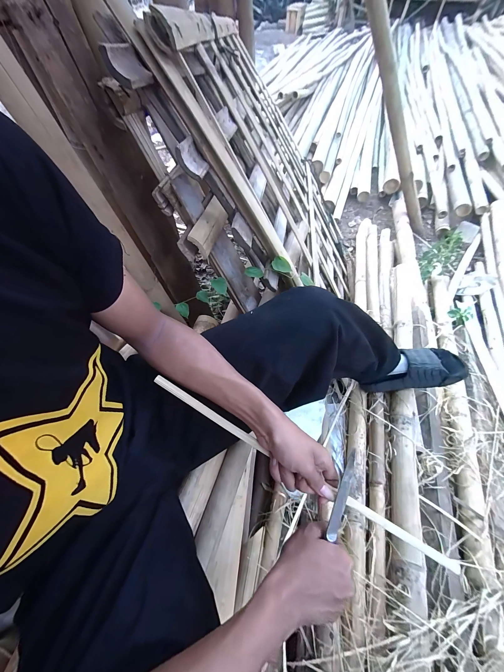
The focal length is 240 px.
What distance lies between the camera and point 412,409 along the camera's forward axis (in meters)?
0.634

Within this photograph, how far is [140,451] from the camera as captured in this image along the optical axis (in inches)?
13.23

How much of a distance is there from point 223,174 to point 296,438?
43.1 centimetres

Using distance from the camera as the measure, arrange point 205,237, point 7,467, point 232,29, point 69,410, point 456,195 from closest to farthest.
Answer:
point 7,467
point 69,410
point 205,237
point 232,29
point 456,195

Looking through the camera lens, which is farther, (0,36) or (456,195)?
(456,195)

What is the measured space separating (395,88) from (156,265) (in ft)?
3.778

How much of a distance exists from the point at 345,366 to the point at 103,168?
0.585 meters

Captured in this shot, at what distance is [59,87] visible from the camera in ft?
1.169

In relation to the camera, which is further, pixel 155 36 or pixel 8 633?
pixel 8 633

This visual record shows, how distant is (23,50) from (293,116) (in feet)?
8.071

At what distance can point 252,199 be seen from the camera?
43.6 centimetres

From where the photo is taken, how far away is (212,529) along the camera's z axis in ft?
1.252

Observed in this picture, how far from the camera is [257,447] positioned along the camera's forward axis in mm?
340

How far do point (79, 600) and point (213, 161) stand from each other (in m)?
0.601

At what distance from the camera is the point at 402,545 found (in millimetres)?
482

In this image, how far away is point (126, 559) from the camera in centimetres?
29.8

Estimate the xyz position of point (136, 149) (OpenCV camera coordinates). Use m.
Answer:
(-0.226, -0.365, 0.476)

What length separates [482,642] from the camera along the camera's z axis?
40.9cm

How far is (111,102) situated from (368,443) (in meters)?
0.854

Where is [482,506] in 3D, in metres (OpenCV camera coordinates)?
(0.533, 0.394, 0.563)

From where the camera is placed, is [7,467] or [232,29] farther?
[232,29]

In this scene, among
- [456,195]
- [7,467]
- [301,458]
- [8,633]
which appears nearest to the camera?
[7,467]

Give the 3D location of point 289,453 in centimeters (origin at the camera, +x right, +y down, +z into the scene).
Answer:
(4.6, 14.4, 29.9)
